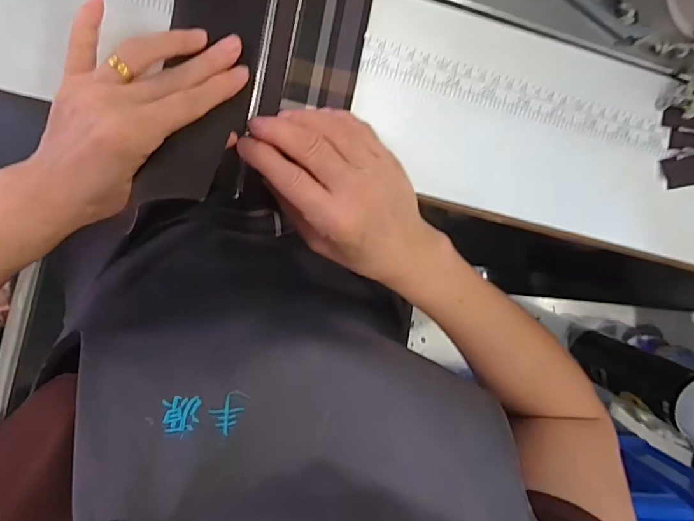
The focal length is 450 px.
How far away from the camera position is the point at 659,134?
0.333 metres

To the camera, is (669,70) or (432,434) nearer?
(432,434)

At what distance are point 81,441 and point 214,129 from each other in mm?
166

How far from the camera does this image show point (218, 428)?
20.5cm

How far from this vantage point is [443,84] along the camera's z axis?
294mm

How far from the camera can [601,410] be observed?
0.363m

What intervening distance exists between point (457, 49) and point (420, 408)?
223mm

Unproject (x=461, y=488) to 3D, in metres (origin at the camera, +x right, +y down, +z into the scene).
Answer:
(0.055, 0.113, 0.237)

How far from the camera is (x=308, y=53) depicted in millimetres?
272

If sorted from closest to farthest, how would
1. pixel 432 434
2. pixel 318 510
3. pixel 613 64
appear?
pixel 318 510 → pixel 432 434 → pixel 613 64

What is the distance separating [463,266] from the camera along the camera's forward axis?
317 millimetres

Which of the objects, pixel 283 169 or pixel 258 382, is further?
pixel 283 169

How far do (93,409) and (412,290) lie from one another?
19.7cm

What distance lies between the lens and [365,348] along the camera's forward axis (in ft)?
0.888

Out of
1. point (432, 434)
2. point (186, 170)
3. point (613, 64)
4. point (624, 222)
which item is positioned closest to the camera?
point (186, 170)

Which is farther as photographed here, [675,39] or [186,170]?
[675,39]

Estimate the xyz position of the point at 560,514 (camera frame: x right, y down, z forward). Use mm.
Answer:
(120, 146, 280)

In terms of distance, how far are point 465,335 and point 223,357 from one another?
17.6cm

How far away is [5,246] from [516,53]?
0.330 metres

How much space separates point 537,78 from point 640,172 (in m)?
0.105

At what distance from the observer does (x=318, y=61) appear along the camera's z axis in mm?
274

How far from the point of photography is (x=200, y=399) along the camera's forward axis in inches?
8.15

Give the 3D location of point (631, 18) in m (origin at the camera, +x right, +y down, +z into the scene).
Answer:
(0.181, -0.157, 0.305)
